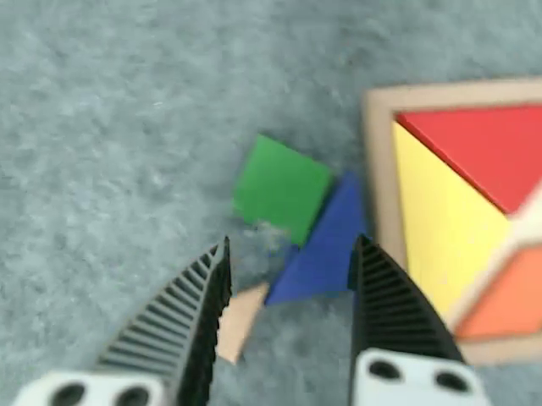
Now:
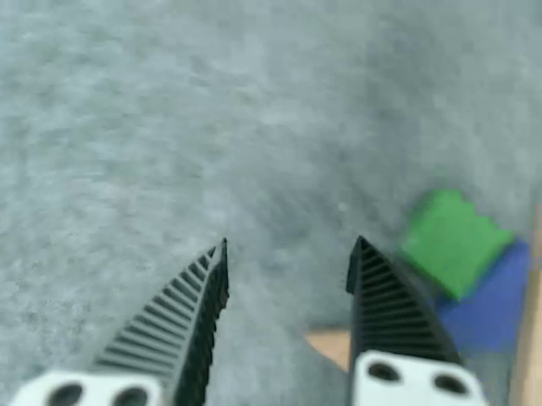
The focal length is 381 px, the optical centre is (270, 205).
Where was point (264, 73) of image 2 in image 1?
[54, 69]
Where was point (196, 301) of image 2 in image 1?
on the gripper
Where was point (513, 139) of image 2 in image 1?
[323, 75]
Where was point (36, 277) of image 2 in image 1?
out of view
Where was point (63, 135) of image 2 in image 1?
out of view
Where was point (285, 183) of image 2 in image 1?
[103, 173]
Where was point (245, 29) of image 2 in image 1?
[24, 30]
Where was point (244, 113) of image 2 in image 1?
[43, 114]
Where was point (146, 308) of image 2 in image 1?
on the gripper
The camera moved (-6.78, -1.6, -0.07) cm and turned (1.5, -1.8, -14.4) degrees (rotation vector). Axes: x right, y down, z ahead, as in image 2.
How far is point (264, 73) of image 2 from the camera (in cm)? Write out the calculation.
In image 1: (54, 69)
Lens distortion: small
Without the rotation = (54, 69) rotated by (-1.5, 1.8, 14.4) degrees = (110, 36)
Shift in x = 110 − 264 = -154 px
Pixels from centre = 110 − 270 = -160 px
Depth = (focal length × move right − pixels from centre × move ahead) / shift = (381 × (-6.78) − (-160) × (-0.07)) / (-154) = (-2583.18 − 11.2) / (-154) = -2594.38 / (-154) = 16.8 cm
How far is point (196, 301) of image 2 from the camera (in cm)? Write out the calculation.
In image 1: it moves with the camera, so can't triangulate
Depth ≈ 10.1 cm
